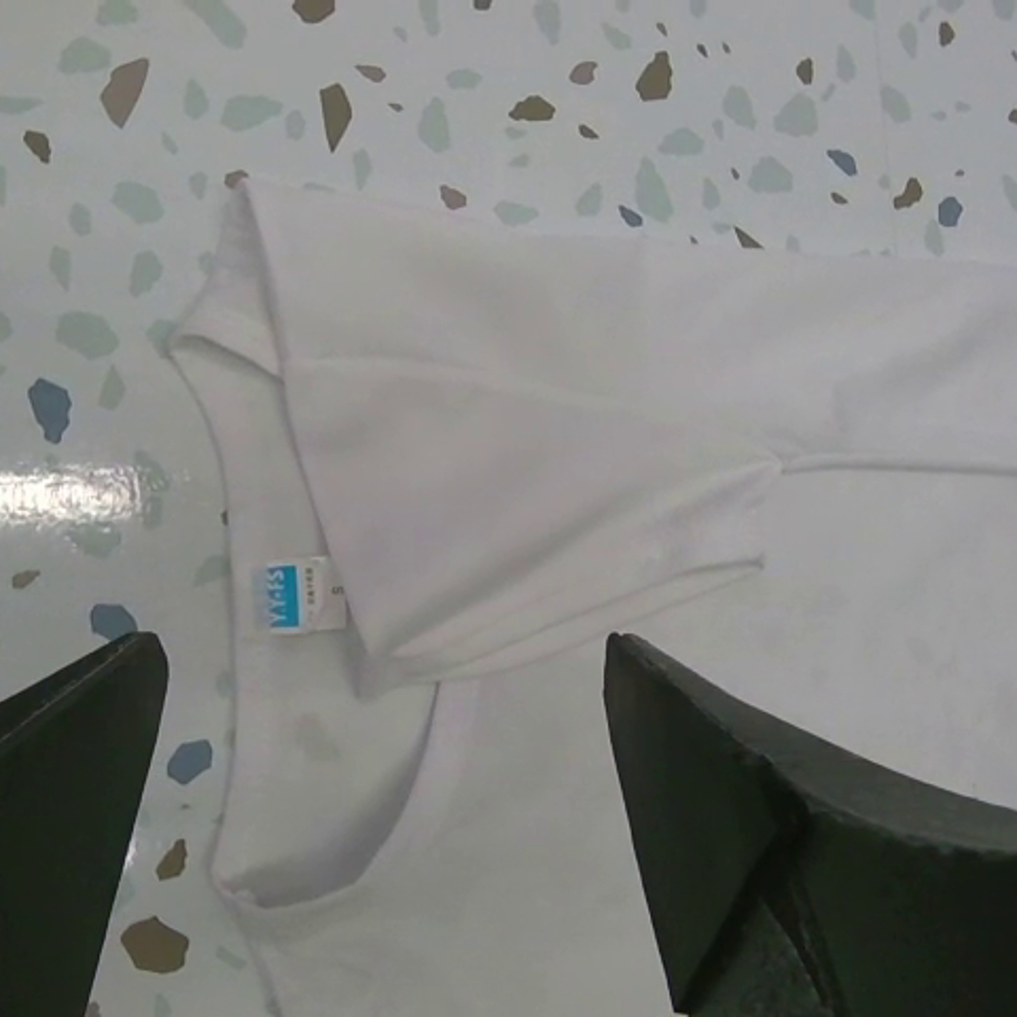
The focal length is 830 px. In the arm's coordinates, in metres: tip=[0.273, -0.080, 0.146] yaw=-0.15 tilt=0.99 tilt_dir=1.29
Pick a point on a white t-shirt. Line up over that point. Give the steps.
White t-shirt: at (537, 443)
Where the gripper would land: (316, 641)
Offset right in the picture ≈ 0.079 m
Offset up in the picture ≈ 0.073 m
Picture right, in the arm's axes = (cos(yaw), sin(yaw)) = (cos(-0.15), sin(-0.15)) = (0.989, -0.149)
Picture up, in the arm's axes = (-sin(yaw), cos(yaw)) = (0.149, 0.989)
Move = offset right × picture right + offset up × picture up = 0.079 × (0.989, -0.149) + 0.073 × (0.149, 0.989) = (0.089, 0.060) m
Goal = tip + move = (0.273, -0.080) + (0.089, 0.060) = (0.362, -0.020) m
Length of the move = √(0.089² + 0.060²) = 0.107 m
Lined up before moving (within 0.02 m)? 0.107 ≥ 0.02, so no
